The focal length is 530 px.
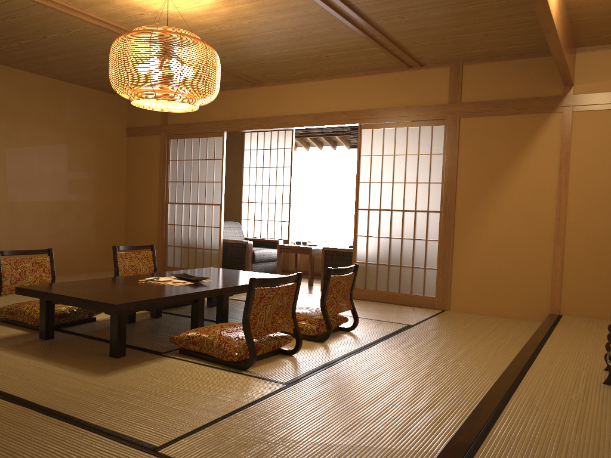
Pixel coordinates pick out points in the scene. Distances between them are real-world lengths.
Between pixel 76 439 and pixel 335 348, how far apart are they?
193 centimetres

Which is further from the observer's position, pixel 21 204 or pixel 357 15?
pixel 21 204

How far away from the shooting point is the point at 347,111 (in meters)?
5.88

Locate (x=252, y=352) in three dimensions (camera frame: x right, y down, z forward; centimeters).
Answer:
(-30, 64, 301)

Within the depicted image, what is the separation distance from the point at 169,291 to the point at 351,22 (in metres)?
2.57

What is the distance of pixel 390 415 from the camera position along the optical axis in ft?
8.08

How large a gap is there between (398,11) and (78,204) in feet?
16.4

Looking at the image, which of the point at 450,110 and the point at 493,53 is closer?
the point at 493,53

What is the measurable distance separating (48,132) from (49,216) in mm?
1051

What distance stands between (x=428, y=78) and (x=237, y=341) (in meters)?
3.59

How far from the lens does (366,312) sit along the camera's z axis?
5067 millimetres

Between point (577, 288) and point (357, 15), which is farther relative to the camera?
point (577, 288)

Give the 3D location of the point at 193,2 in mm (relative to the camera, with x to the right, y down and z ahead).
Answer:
(-860, -1813, 4046)

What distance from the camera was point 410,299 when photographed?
5586mm

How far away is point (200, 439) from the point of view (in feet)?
6.95

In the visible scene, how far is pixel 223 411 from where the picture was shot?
7.98 feet

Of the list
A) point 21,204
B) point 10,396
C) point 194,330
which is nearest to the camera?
point 10,396

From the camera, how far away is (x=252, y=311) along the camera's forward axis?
308 centimetres

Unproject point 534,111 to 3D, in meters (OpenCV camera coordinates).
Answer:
(2.13, -1.19, 4.91)

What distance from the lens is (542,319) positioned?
194 inches

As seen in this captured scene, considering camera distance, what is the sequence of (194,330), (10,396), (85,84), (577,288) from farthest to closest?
(85,84) → (577,288) → (194,330) → (10,396)

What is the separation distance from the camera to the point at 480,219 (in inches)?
204

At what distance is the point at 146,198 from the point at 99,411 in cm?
551
